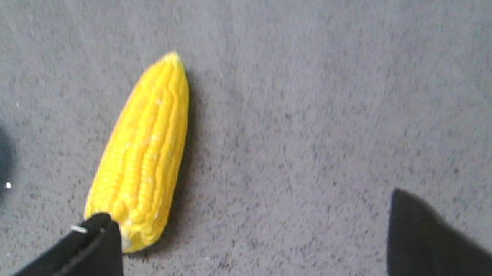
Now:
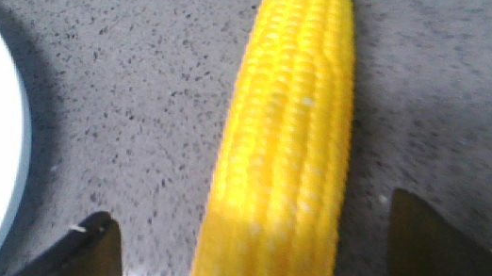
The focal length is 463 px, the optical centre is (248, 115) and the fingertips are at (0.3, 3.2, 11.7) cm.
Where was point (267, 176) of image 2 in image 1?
[136, 125]
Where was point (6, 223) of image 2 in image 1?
out of view
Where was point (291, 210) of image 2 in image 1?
[147, 137]
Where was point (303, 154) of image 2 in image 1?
[154, 119]
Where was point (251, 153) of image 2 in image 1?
[128, 121]
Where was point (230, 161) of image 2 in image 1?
[117, 127]
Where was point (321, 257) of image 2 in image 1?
[164, 159]
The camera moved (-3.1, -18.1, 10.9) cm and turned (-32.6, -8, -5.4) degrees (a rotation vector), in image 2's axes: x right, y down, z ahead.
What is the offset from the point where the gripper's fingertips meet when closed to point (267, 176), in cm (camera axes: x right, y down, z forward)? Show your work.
Same point in image 1: (136, 125)
Lens distortion: small
Corrected for the turn = (136, 125) rotated by (32.6, 8, 5.4) degrees = (204, -173)
Shift in y = -173 - 176 = -349 px
Pixels from centre = -173 - 115 = -288 px
Depth = (focal length * move down - pixels from centre * move ahead) / shift = (463 * (-18.1) - (-288) * 10.9) / (-349) = (-8380.3 - (-3139.2)) / (-349) = -5241.1 / (-349) = 15.0 cm
Right of the camera = (x - centre x) * depth / focal length = (267 - 248) * 15.0 / 463 = 0.6 cm
Down from the camera = (y - centre y) * depth / focal length = (176 - 115) * 15.0 / 463 = 2.0 cm
From the fingertips = (right, down, depth) - fingertips = (0.6, 2.0, 15.0) - (0.3, 3.2, 11.7) = (0.3, -1.2, 3.3) cm
Would the fingertips close on that exact spot? no
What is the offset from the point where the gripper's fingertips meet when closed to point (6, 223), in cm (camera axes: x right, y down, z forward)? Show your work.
Same point in image 1: out of view, so can't triangulate
Depth ≈ 19.3 cm
Right of the camera = (x - centre x) * depth / focal length = (6 - 248) * 19.3 / 463 = -10.1 cm
Down from the camera = (y - centre y) * depth / focal length = (223 - 115) * 19.3 / 463 = 4.5 cm
From the fingertips = (right, down, depth) - fingertips = (-10.1, 4.5, 19.3) - (0.3, 3.2, 11.7) = (-10.4, 1.3, 7.6) cm
Would the fingertips close on that exact spot? no
